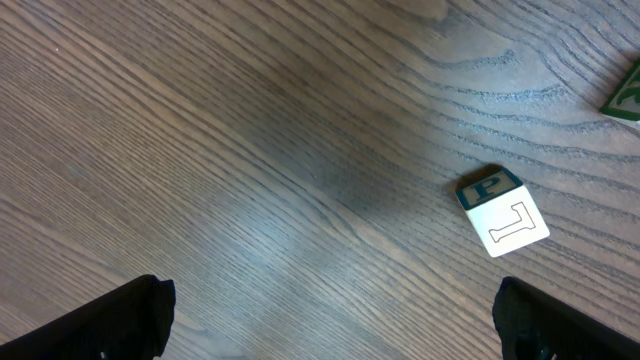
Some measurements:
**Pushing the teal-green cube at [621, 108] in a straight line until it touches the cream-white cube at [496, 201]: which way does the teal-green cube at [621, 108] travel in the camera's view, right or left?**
left

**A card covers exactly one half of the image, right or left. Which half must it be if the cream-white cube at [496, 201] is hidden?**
right

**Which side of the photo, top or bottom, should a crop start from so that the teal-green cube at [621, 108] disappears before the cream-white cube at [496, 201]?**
top

